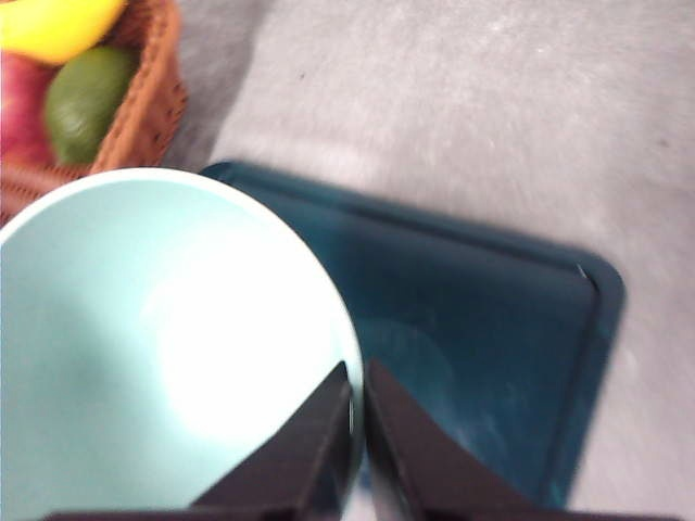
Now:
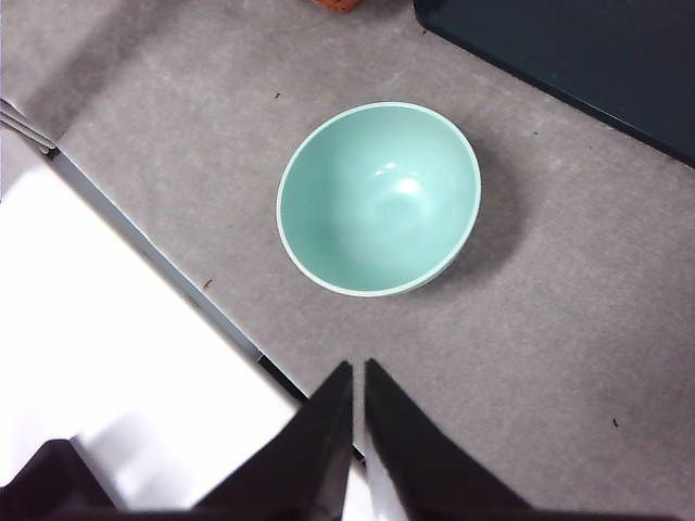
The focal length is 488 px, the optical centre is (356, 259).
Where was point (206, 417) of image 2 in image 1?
out of view
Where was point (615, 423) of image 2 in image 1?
out of view
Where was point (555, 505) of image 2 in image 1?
out of view
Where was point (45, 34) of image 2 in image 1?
out of view
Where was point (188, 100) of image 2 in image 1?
out of view
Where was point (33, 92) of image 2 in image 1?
out of view
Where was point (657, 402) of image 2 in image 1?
out of view
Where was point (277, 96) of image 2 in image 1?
out of view
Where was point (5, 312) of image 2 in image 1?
out of view
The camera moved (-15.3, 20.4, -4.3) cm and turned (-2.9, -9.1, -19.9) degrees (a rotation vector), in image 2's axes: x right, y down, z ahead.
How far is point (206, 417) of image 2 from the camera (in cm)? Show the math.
Match in image 1: out of view, so can't triangulate
Estimated depth ≈ 32.7 cm
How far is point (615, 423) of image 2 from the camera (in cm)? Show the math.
Match in image 1: out of view, so can't triangulate
Estimated depth ≈ 26.2 cm
